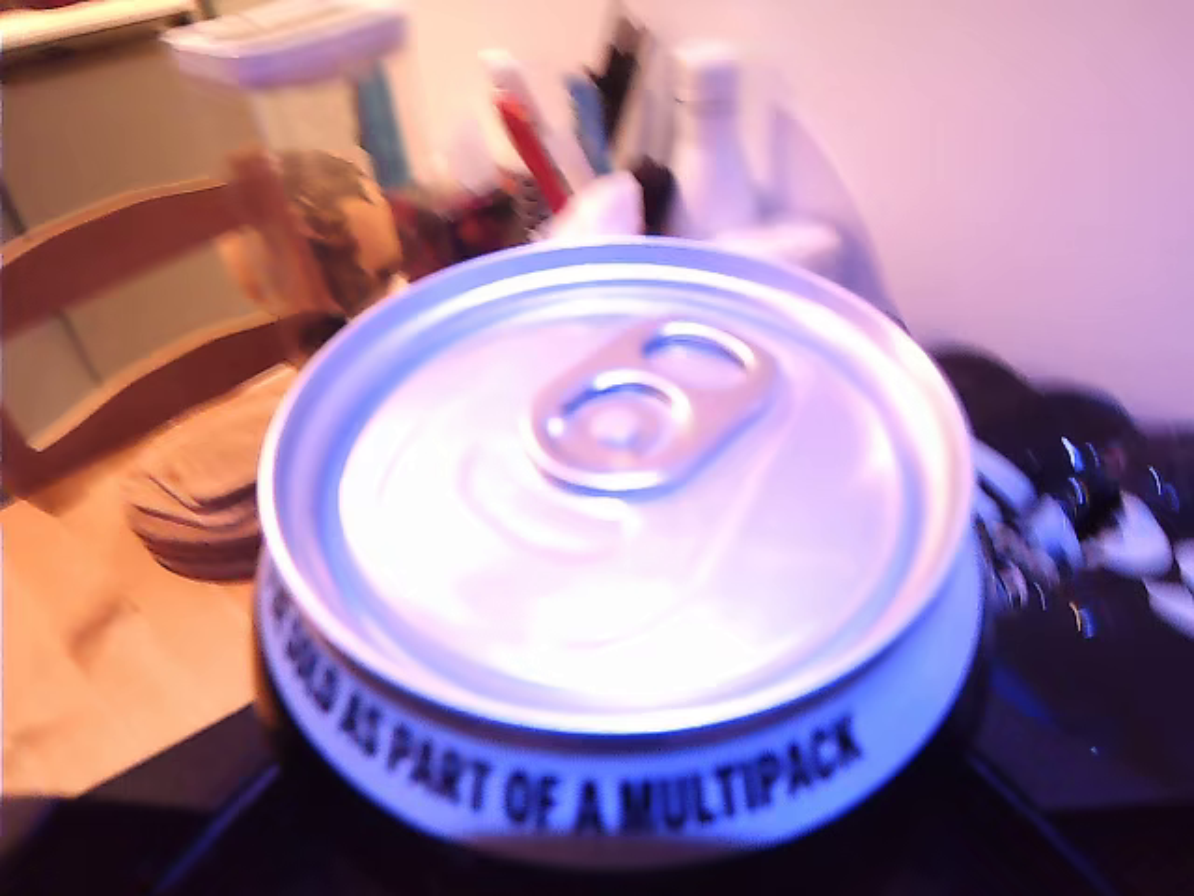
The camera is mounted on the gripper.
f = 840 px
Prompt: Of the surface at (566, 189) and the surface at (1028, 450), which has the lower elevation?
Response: surface at (1028, 450)

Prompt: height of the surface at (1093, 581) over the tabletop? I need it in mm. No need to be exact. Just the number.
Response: 121

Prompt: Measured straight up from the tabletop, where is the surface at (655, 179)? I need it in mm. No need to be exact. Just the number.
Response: 199

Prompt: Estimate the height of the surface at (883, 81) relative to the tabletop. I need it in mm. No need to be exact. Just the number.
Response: 263

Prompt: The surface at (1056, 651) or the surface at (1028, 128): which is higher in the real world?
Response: surface at (1028, 128)

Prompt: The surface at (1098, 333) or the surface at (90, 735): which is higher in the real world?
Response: surface at (1098, 333)

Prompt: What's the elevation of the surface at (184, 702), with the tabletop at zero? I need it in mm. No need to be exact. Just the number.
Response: 0

